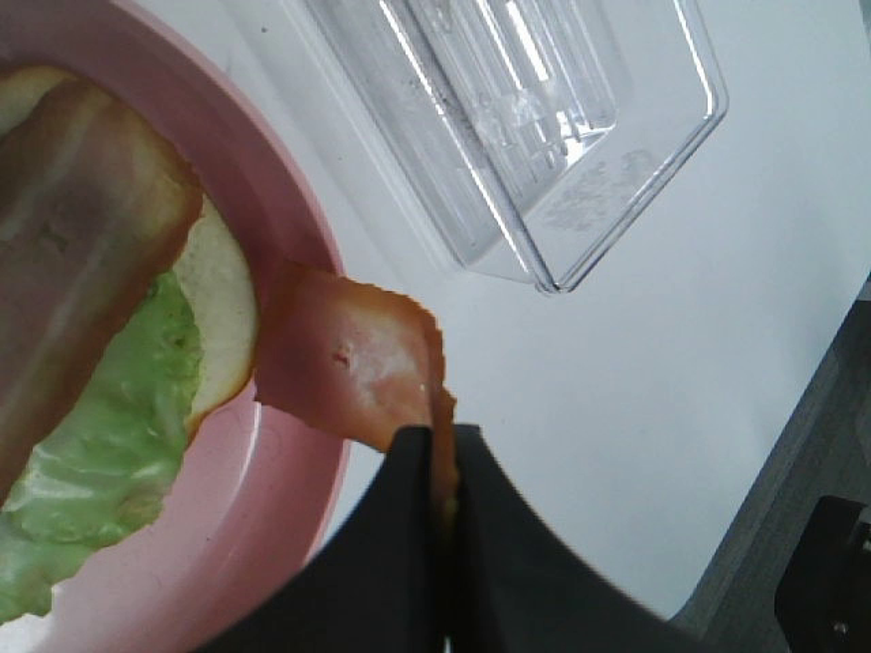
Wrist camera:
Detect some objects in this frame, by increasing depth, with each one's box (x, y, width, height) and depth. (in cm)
green lettuce leaf: [0, 272, 203, 351], 16.2 cm
bread slice: [0, 65, 257, 370], 17.6 cm
pink bowl: [0, 0, 346, 653], 20.9 cm
clear plastic container: [305, 0, 422, 292], 28.8 cm

